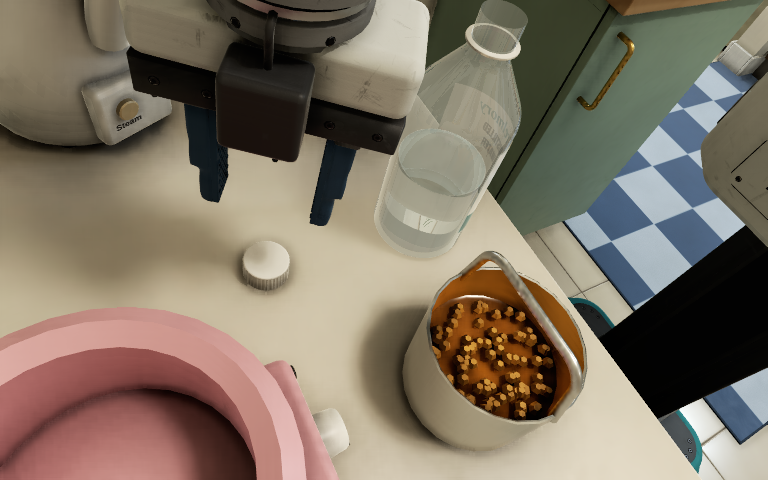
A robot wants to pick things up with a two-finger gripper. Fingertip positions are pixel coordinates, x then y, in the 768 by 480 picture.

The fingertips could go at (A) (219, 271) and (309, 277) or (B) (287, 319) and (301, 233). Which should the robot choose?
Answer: A

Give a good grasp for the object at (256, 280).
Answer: [[226, 268], [303, 270]]

